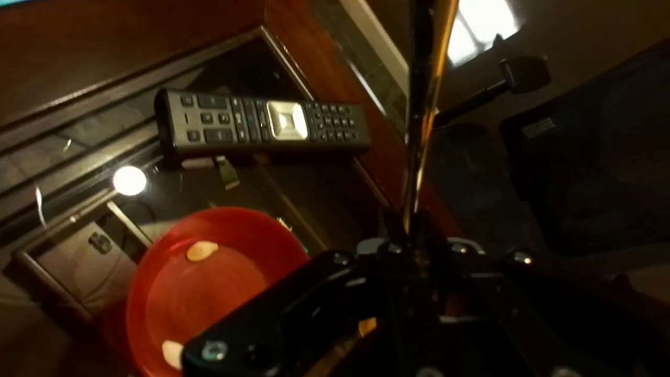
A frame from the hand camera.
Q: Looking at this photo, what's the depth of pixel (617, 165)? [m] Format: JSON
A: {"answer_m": 0.951}
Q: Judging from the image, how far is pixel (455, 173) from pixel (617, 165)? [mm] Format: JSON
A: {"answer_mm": 385}
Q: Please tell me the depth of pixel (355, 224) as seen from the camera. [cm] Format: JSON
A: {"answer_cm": 40.7}
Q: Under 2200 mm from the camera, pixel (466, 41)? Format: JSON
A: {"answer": true}
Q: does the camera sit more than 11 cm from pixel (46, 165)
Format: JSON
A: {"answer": true}
